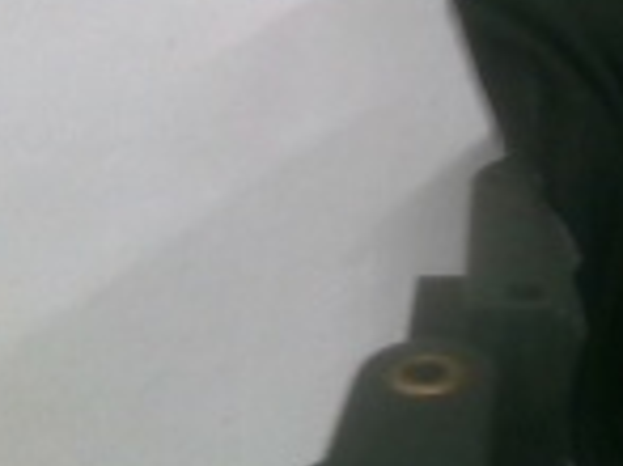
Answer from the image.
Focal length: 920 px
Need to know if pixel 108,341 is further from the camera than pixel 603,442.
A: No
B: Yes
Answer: B
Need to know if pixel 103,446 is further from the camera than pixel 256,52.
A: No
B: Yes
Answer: A
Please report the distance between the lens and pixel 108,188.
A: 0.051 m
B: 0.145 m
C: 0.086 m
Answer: B
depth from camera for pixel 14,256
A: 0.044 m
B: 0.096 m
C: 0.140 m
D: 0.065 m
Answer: C
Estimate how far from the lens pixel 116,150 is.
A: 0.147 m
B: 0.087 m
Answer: A
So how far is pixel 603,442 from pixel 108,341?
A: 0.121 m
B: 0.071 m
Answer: B
